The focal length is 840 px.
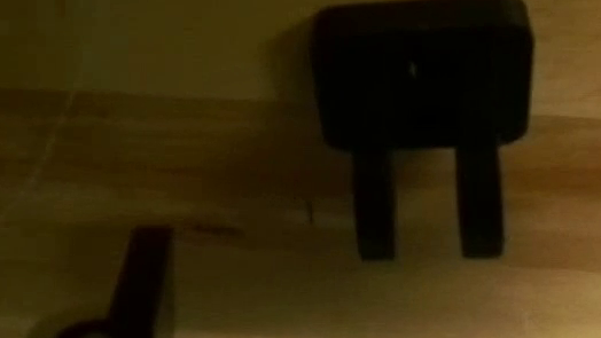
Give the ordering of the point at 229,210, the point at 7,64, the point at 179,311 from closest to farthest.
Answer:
1. the point at 7,64
2. the point at 229,210
3. the point at 179,311

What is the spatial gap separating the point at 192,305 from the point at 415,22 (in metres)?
0.112

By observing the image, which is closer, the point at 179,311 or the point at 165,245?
the point at 165,245

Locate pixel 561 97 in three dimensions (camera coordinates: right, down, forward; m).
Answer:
(0.051, -0.014, 0.170)

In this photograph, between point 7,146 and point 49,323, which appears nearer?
point 7,146

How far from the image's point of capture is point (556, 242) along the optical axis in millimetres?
201

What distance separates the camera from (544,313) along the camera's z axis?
0.721 ft

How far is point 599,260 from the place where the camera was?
0.204m

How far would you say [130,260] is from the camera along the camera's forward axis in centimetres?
14.0

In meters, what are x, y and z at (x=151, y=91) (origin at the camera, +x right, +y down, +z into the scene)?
(-0.032, -0.017, 0.176)

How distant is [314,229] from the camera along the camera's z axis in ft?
0.665

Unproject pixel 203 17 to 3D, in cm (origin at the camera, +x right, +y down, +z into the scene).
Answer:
(-1.9, -3.0, 16.2)

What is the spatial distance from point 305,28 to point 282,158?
0.036 m

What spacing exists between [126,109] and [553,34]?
0.088 metres

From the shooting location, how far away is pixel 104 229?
0.208 m

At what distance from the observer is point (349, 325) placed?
0.752 feet

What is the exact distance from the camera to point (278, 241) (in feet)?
0.679

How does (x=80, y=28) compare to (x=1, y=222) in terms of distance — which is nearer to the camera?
(x=80, y=28)

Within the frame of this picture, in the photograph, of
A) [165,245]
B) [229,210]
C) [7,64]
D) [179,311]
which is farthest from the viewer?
[179,311]

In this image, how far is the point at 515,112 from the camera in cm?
15.8

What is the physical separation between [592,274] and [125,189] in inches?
4.46

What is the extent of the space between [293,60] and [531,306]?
0.096 metres

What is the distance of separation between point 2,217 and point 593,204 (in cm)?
14.0
